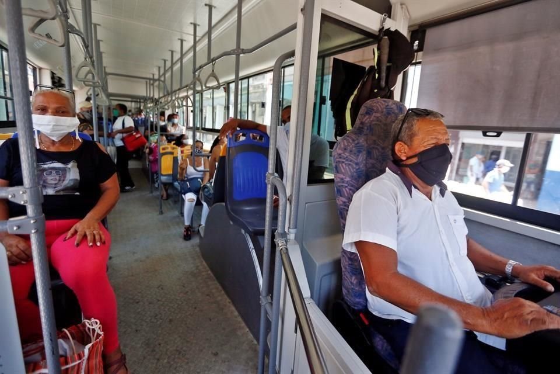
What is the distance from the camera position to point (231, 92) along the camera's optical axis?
6543 millimetres

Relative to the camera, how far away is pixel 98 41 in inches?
207

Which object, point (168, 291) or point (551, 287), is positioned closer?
point (551, 287)

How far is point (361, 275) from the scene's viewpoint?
1.18 metres

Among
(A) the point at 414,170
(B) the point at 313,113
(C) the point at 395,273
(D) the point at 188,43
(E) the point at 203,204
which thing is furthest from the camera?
(D) the point at 188,43

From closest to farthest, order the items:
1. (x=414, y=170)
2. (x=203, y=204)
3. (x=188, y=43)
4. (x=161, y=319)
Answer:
(x=414, y=170) < (x=161, y=319) < (x=203, y=204) < (x=188, y=43)

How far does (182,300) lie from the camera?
212 centimetres

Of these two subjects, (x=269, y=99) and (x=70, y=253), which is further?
(x=269, y=99)

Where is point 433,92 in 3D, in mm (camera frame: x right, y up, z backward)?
(1013, 624, -1898)

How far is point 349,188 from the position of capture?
1.23 m

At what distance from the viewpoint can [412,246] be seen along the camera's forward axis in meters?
1.06

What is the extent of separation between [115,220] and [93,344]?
10.0 feet

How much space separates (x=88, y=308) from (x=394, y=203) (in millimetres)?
1323

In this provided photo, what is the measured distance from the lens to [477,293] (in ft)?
3.73

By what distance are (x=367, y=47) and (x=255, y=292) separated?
5.16ft

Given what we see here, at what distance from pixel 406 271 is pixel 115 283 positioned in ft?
7.19

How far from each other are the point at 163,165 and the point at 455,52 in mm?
3723

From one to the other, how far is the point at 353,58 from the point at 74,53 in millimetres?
7039

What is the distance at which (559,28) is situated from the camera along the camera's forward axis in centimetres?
138

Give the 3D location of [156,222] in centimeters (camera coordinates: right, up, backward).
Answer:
(-159, -45, -370)

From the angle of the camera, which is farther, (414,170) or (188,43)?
(188,43)

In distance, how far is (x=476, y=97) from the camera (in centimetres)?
170

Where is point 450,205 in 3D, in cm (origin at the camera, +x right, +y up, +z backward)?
(75, -8, -126)
